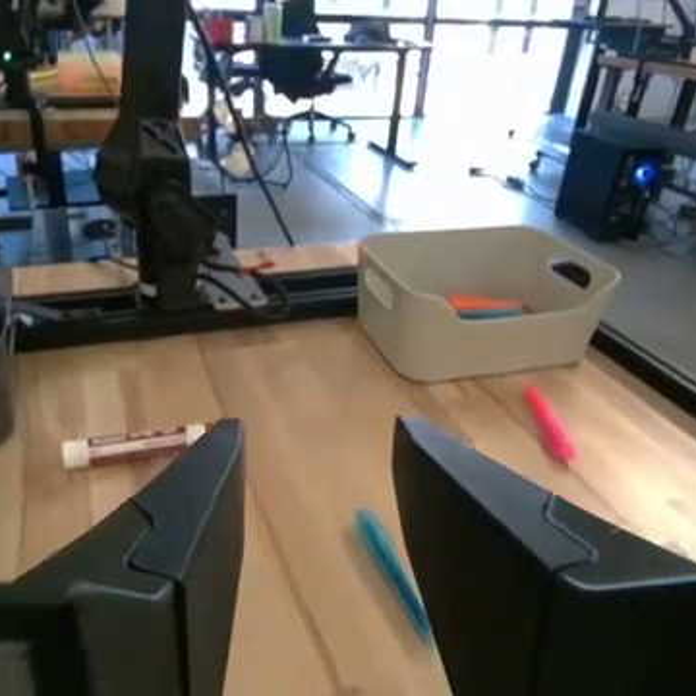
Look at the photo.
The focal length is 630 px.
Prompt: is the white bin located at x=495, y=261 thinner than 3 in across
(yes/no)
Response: No.

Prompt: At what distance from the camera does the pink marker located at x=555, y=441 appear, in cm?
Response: Roughly 44.0 cm.

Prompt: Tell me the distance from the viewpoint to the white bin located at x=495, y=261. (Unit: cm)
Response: Roughly 62.2 cm.

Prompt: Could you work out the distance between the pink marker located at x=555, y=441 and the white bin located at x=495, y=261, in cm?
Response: Roughly 23.6 cm.

